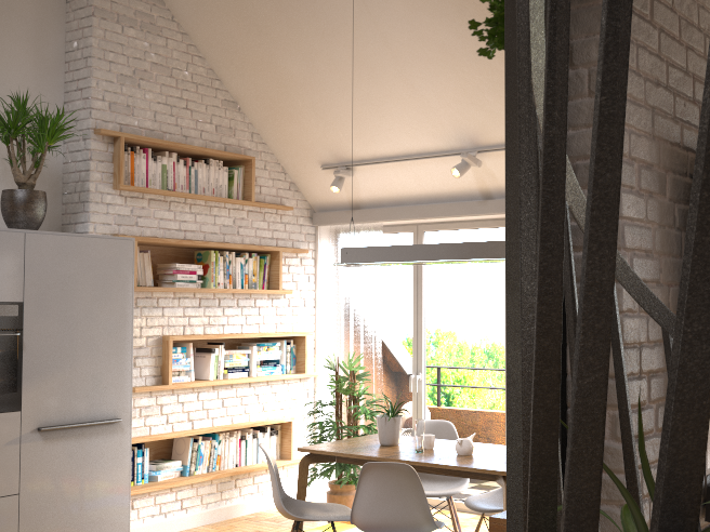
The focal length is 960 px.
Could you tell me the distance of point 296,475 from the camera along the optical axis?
784 cm

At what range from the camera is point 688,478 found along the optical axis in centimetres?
89

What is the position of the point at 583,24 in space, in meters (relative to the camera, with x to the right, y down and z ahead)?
(0.53, -0.56, 2.20)

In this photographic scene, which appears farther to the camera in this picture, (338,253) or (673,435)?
(338,253)

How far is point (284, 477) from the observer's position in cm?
773

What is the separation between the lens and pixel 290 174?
7.85 metres

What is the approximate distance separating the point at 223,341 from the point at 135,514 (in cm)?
158

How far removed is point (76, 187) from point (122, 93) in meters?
0.72

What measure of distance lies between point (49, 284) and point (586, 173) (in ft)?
13.3

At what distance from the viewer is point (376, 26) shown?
621cm

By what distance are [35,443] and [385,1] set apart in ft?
11.0

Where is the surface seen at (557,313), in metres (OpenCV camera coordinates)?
(0.27, 0.06, 1.26)

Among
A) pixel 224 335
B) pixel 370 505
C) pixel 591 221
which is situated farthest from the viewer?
pixel 224 335

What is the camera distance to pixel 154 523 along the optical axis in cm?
666

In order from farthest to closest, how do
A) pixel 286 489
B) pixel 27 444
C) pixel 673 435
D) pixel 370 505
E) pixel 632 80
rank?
pixel 286 489 → pixel 27 444 → pixel 370 505 → pixel 632 80 → pixel 673 435

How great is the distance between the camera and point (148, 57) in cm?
676

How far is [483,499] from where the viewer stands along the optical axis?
18.6 ft

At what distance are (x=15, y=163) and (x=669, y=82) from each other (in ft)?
14.5

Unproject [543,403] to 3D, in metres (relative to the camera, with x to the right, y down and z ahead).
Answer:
(0.25, 0.18, 1.27)

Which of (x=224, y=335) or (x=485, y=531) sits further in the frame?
(x=224, y=335)

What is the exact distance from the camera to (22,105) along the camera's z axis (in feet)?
18.7

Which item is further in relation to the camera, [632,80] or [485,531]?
[485,531]

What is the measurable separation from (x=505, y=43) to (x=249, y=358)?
561cm
